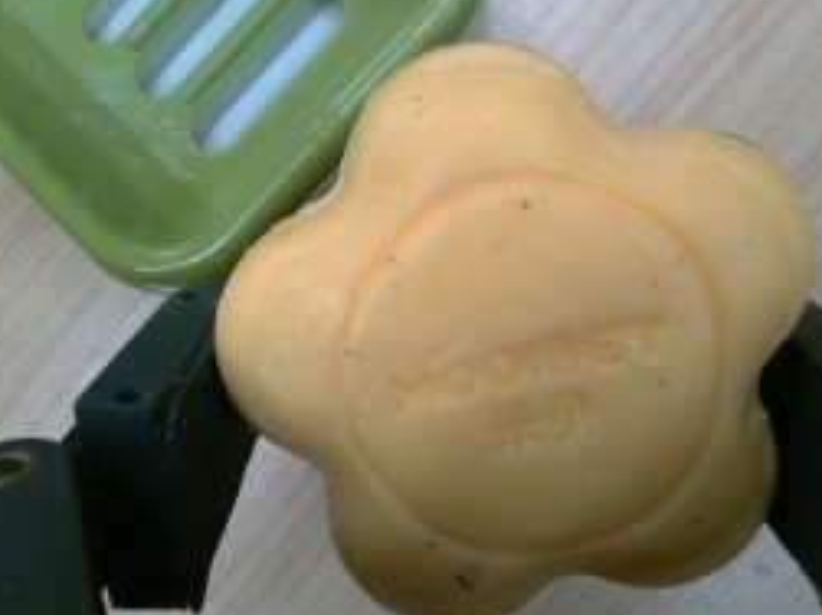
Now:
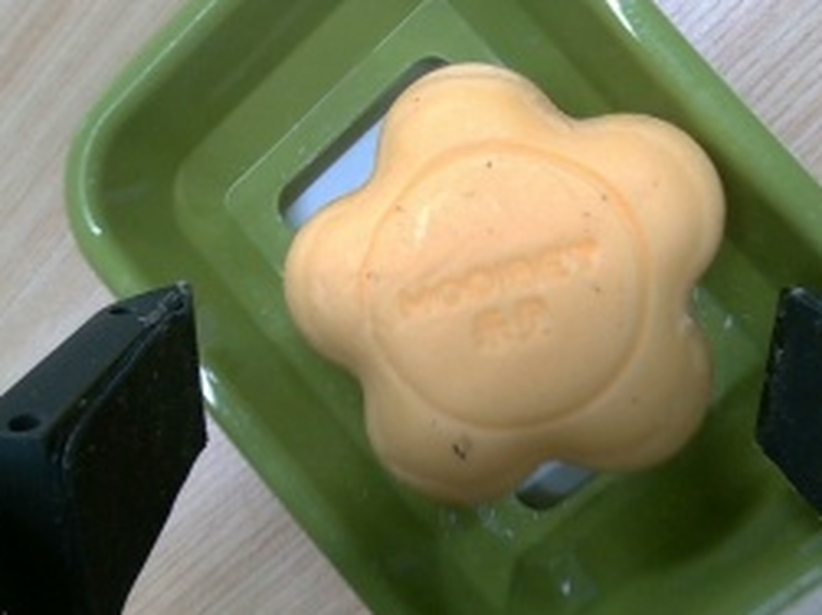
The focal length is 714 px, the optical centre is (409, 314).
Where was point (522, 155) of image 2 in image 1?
moved
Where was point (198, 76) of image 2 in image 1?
out of view
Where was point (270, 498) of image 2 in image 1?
[6, 209]
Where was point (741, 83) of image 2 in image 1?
out of view
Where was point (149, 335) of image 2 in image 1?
on the gripper
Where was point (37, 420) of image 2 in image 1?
on the gripper
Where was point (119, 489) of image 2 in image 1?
on the gripper
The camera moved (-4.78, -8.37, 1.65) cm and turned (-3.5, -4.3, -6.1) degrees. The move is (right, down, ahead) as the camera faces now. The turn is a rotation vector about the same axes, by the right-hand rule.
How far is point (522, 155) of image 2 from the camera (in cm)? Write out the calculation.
In image 1: it moved, so can't triangulate
Depth: about 8.2 cm
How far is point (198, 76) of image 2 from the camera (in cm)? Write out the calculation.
In image 1: out of view, so can't triangulate
Depth: about 11.8 cm
